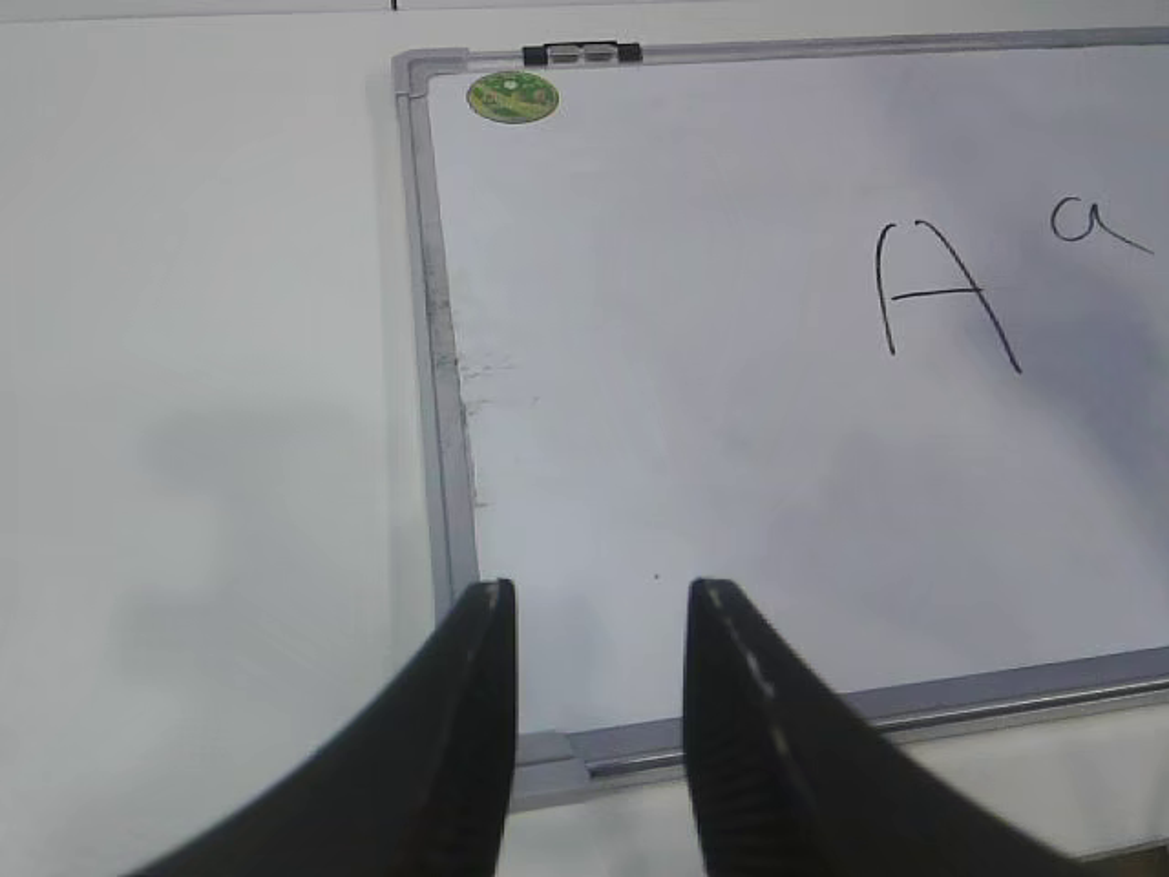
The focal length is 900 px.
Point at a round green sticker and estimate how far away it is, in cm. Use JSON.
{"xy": [517, 95], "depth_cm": 54.3}
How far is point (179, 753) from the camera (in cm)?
30.1
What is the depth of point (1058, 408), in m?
0.409
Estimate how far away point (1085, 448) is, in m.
0.396
